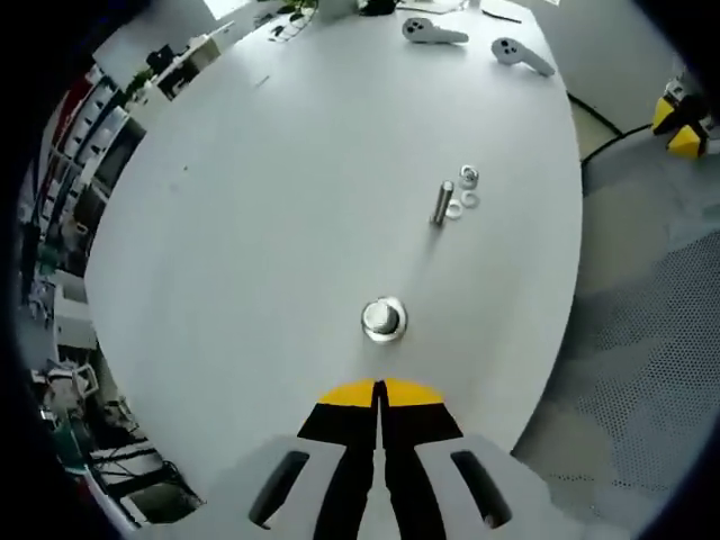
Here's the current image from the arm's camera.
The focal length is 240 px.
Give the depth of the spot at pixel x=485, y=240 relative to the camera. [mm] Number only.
210
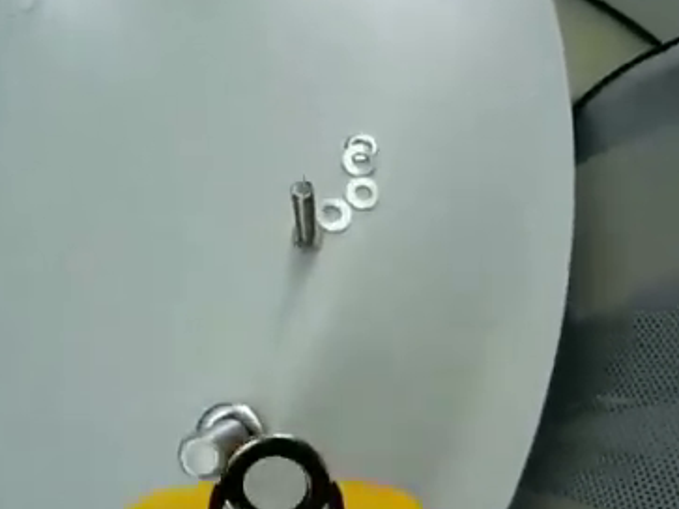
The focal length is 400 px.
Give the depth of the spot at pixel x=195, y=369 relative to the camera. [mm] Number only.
201
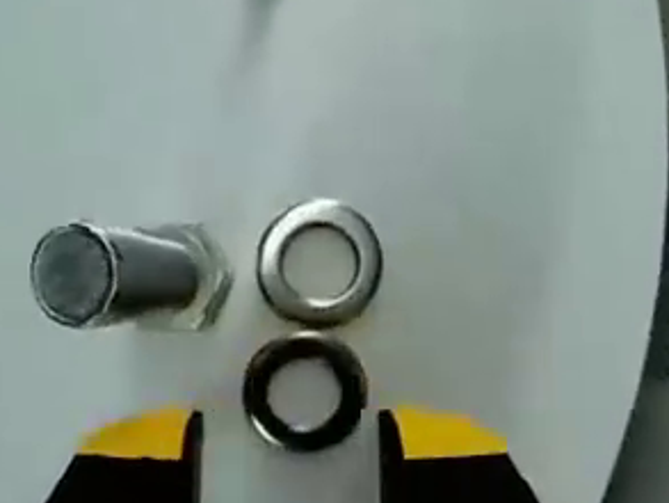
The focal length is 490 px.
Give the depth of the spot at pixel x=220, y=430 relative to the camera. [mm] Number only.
145
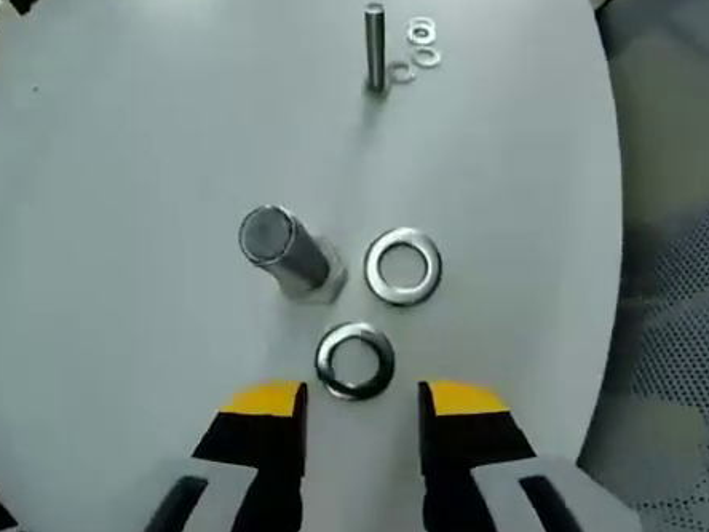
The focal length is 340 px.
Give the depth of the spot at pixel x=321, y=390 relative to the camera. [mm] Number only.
157
